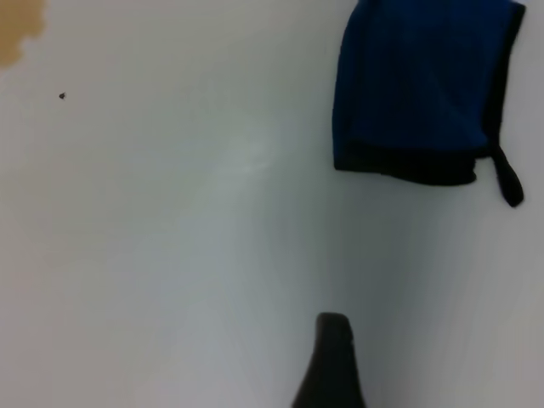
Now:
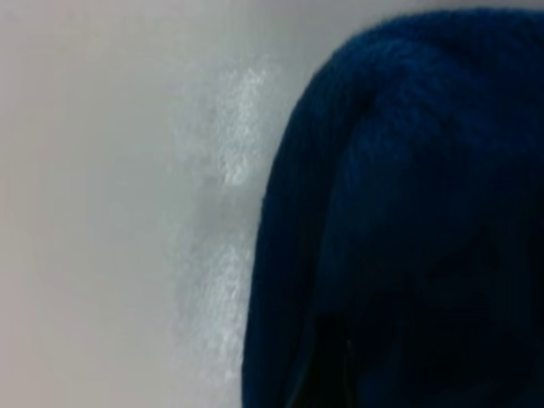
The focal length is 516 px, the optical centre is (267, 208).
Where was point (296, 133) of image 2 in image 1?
[348, 35]
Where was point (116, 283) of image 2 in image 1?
[273, 101]
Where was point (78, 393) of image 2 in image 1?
[252, 153]
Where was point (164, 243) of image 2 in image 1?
[294, 84]
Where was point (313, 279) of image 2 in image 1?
[355, 91]
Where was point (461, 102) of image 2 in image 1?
[407, 21]
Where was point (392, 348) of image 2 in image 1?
[387, 119]
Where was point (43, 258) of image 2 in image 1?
[245, 89]
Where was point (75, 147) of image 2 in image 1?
[263, 43]
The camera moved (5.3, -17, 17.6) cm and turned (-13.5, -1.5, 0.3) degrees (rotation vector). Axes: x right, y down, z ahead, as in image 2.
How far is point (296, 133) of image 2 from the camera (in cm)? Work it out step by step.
In image 1: (348, 35)
Lens distortion: small
With the camera's turn undone = (348, 35) rotated by (13.5, 1.5, -0.3) degrees = (371, -117)
Shift in y = -117 − 133 = -250 px
Pixels from centre = -117 − 208 = -325 px
Depth = (focal length × move down − pixels from centre × move ahead) / shift = (516 × (-17) − (-325) × 17.6) / (-250) = (-8772 − (-5720)) / (-250) = -3052 / (-250) = 12.2 cm
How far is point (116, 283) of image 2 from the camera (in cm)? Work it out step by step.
In image 1: (273, 101)
Lens distortion: small
With the camera's turn undone = (273, 101) rotated by (13.5, 1.5, -0.3) degrees = (287, -35)
Shift in y = -35 − 283 = -318 px
Pixels from centre = -35 − 208 = -243 px
Depth = (focal length × move down − pixels from centre × move ahead) / shift = (516 × (-17) − (-243) × 17.6) / (-318) = (-8772 − (-4276.8)) / (-318) = -4495.2 / (-318) = 14.1 cm
